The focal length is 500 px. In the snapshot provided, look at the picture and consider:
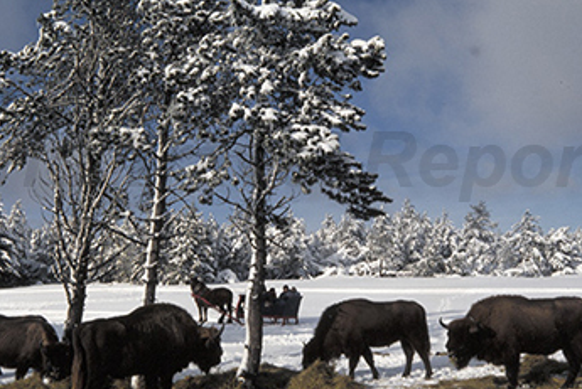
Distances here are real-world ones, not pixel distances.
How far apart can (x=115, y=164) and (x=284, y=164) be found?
4065mm

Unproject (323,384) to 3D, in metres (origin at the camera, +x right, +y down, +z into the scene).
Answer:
(0.67, 4.04, 11.03)

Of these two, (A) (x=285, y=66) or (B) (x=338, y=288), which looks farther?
(B) (x=338, y=288)

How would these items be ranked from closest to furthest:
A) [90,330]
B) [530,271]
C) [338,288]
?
[90,330] → [338,288] → [530,271]

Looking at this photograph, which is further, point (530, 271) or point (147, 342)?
point (530, 271)

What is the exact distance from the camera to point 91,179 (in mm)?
11766

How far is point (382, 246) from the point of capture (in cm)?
7523

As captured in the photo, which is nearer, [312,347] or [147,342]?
[147,342]

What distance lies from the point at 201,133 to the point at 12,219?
7711 cm

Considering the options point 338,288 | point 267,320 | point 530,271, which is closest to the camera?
point 267,320

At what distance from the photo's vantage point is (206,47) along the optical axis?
11.0 metres

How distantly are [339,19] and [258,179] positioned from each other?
4198mm

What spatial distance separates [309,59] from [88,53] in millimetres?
5665

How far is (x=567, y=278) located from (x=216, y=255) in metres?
35.3

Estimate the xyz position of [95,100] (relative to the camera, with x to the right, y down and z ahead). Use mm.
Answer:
(-4690, -2282, 11704)

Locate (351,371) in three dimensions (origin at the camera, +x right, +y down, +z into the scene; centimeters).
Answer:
(143, 419, 1230)

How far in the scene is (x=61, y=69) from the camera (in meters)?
12.5

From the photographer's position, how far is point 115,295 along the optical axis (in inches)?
1502

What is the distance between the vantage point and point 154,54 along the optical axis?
1240 centimetres

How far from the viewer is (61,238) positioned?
434 inches

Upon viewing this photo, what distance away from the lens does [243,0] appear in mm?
10718

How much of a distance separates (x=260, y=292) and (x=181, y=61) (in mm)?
5930

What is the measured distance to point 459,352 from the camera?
11112 mm
